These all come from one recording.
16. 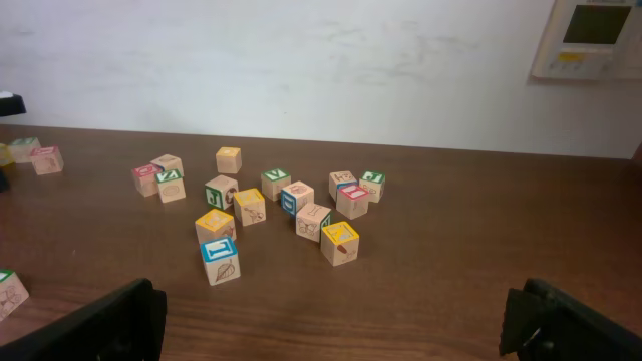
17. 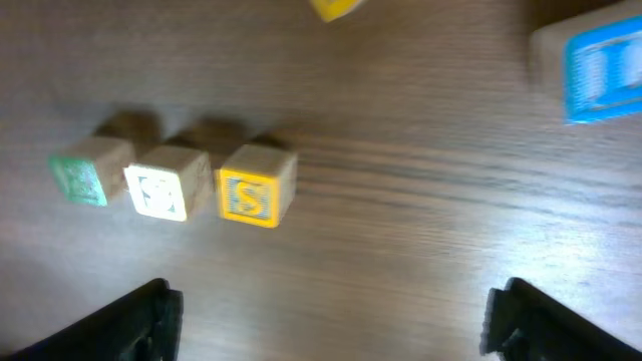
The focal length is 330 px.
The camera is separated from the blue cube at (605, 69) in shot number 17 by 10.3 cm.
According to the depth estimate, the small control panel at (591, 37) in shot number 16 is 50.4 cm from the camera.
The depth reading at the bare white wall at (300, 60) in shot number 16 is 55.5 cm.
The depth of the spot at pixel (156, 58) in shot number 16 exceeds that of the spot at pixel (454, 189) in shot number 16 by 8.1 cm.
